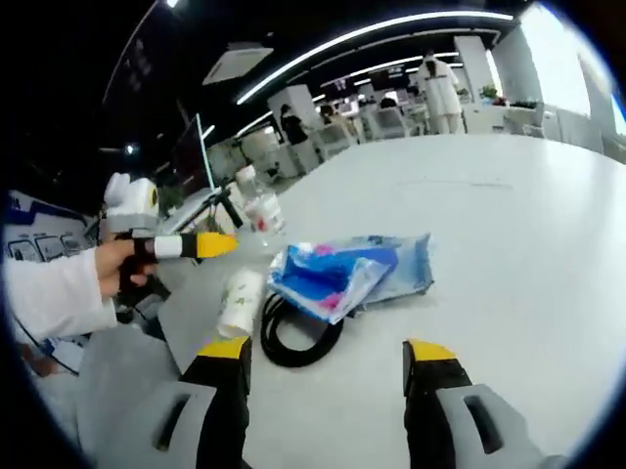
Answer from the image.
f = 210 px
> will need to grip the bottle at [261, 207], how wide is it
I'd estimate 6.4 cm.
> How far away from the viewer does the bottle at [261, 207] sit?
33.3 cm.
